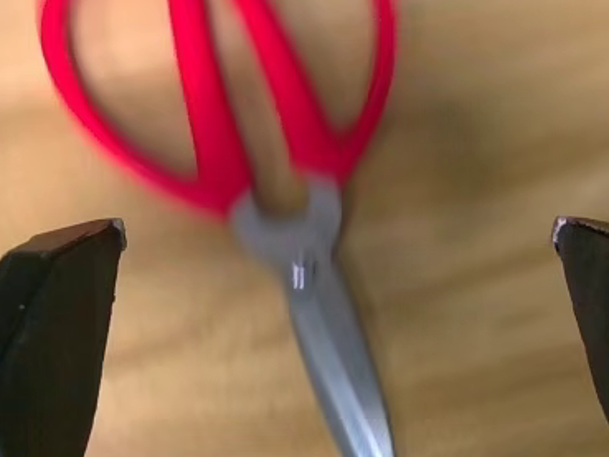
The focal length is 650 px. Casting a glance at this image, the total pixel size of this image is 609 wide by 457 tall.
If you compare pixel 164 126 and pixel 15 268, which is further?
pixel 164 126

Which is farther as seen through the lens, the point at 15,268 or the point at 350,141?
the point at 350,141

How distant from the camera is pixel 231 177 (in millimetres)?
160

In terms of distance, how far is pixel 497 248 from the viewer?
0.16 meters

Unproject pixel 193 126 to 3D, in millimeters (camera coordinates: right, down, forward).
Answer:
(-28, -26, 162)

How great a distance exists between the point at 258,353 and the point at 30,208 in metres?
0.07

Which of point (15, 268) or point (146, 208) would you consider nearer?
point (15, 268)

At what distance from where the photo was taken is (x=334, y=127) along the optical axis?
0.539 feet

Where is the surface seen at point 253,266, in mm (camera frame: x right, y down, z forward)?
(-12, 9, 157)

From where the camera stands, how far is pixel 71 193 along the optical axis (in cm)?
15.9

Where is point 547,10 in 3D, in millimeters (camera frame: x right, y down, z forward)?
(64, -58, 169)

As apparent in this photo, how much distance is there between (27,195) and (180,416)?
65mm

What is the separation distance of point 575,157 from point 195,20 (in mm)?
103

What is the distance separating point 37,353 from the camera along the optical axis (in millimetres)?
71

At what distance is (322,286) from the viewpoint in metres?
0.16

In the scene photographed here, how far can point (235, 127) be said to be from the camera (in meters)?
0.16

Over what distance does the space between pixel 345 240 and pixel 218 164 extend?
3.7 cm

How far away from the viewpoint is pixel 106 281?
0.10 metres

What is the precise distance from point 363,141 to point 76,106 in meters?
0.07

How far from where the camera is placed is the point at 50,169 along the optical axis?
159 millimetres

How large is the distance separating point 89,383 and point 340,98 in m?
0.10
